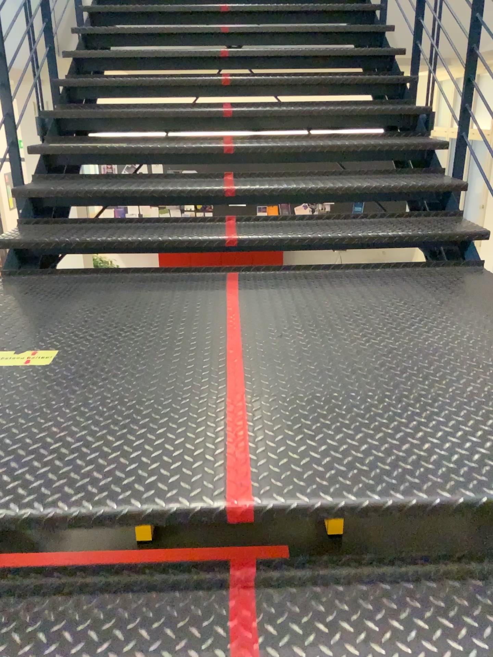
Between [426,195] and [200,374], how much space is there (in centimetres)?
187

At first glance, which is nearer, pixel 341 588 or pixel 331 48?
pixel 341 588

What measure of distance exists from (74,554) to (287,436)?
1.59 ft

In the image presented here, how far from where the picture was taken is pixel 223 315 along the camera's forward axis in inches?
74.9

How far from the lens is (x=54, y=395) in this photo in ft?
4.52

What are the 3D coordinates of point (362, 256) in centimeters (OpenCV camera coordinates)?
(53, -29, 246)

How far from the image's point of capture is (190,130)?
3131 mm

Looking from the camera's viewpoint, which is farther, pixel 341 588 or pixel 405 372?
pixel 405 372

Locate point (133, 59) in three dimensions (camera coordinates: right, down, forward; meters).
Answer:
(-0.74, -1.72, 3.59)

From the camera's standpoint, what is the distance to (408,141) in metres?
2.98

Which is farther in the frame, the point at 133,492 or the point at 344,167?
the point at 344,167

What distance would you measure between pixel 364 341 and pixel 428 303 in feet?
1.53

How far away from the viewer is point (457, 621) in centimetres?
96

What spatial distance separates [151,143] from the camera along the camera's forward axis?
2.97 metres

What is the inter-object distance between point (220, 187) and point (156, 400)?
171 centimetres

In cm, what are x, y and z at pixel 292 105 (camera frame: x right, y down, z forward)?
(29, -131, 330)

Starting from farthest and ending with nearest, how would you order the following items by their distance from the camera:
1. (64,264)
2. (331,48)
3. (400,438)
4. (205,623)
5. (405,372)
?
(331,48) > (64,264) > (405,372) > (400,438) > (205,623)

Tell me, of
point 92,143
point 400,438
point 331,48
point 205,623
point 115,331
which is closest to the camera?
point 205,623

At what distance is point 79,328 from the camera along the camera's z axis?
180cm

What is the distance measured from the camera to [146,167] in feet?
9.43

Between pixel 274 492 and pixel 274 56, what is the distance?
338 centimetres

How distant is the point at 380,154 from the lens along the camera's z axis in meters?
2.94

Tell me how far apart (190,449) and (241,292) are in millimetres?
1061
